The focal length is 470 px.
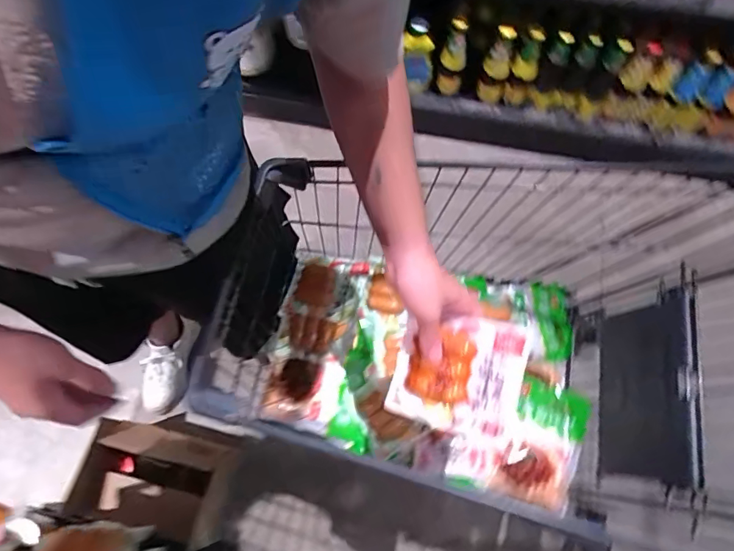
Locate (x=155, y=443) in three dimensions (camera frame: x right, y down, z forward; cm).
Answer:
(-48.1, 38.1, 106.2)

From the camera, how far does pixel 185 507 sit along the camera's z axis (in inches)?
39.04

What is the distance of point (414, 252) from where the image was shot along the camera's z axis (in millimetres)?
500

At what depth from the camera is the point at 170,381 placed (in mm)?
1236

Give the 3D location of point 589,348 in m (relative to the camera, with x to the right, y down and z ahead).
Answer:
(0.585, 0.193, 1.256)

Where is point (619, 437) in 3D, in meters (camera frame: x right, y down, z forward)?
(0.373, 0.239, 0.707)

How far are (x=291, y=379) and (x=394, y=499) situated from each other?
1.908 ft

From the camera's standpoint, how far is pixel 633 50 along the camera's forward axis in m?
1.251

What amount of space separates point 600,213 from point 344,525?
97.7cm

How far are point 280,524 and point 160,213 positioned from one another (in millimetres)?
1018

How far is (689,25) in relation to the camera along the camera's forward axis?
1186 mm

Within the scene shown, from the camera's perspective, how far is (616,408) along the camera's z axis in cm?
72.3

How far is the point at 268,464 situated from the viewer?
1259 millimetres

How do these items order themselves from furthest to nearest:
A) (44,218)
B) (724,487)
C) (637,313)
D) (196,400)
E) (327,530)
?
(327,530) → (637,313) → (724,487) → (196,400) → (44,218)

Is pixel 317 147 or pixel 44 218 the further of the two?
pixel 317 147

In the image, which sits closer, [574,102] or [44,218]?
[44,218]

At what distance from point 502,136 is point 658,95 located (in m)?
0.434

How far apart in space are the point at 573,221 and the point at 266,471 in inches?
39.11

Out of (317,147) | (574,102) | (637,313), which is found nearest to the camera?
(637,313)

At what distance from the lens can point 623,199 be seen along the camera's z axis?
0.607 metres

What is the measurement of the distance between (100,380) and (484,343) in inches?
15.98

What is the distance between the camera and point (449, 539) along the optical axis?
1158mm

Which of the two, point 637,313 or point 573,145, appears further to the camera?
point 573,145
